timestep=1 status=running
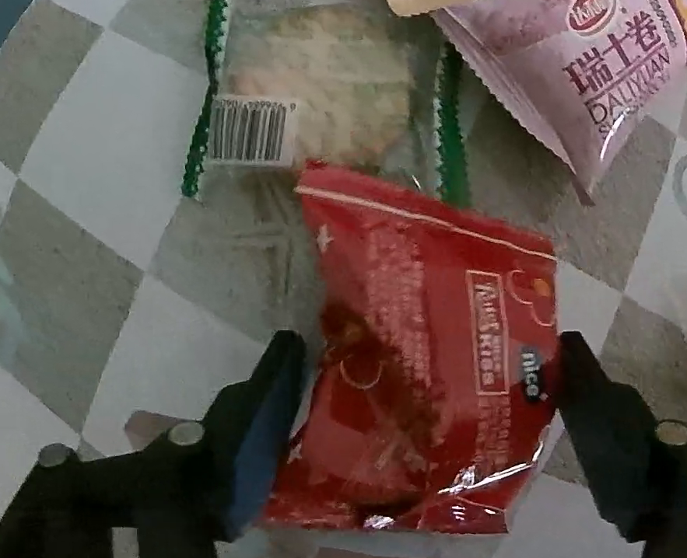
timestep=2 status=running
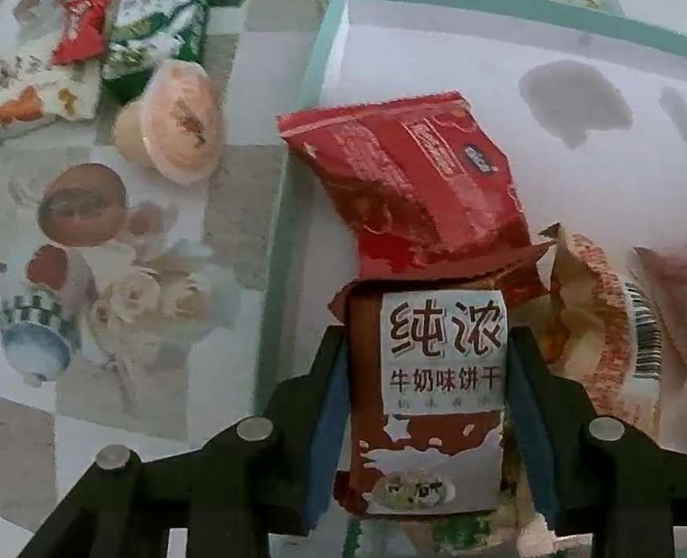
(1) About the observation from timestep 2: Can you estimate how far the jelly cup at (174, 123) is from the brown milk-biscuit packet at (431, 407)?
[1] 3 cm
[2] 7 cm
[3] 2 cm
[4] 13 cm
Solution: 4
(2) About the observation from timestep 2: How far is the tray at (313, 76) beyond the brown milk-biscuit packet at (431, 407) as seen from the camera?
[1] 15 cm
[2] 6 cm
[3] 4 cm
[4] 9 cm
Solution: 2
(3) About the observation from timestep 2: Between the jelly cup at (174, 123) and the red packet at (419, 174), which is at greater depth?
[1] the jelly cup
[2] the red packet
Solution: 1
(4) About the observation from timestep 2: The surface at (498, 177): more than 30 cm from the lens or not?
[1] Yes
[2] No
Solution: 2
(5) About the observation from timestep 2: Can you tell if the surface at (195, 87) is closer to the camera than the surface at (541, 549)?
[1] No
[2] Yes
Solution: 1
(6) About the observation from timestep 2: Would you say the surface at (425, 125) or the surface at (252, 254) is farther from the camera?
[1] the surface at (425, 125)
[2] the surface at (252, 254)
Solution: 2
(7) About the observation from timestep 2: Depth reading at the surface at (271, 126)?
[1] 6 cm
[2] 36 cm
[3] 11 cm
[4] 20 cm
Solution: 4
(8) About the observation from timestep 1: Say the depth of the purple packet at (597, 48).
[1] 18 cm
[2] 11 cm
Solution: 2
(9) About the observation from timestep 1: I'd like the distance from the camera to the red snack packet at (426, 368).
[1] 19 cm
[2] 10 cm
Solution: 2
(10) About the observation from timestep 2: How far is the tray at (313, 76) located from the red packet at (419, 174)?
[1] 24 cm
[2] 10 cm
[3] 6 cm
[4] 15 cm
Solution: 3
